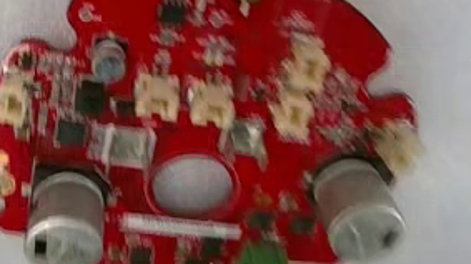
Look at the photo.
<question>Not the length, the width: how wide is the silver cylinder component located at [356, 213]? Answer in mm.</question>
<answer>15 millimeters</answer>
